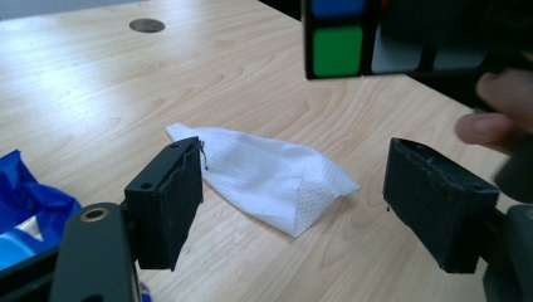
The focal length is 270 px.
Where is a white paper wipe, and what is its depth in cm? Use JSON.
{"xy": [270, 175], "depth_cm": 23.3}
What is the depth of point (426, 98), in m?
0.389
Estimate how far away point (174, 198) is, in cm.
7.8
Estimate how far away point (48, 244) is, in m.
0.146
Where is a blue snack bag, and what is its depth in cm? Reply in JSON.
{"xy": [38, 208], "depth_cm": 15.6}
